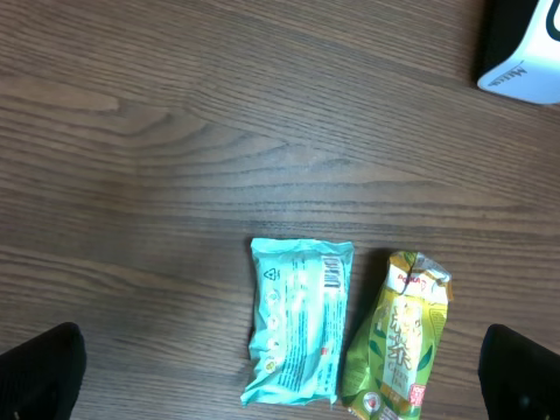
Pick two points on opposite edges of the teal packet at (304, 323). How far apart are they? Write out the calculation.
Physical size ≈ 6.9 cm
Opposite edges: (254, 320), (343, 327)
Apparent size = √((343 − 254)² + (327 − 320)²) = 89 px
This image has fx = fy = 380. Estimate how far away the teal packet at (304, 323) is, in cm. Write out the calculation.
Depth = focal length × physical size / apparent size = 380 × 6.9 / 89 = 29.5 cm
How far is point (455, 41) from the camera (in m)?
0.332
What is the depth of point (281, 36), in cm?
30.3
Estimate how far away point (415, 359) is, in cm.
26.7
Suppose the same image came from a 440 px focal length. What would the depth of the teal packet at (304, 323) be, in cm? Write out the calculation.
Depth = focal length × physical size / apparent size = 440 × 6.9 / 89 = 34.1 cm
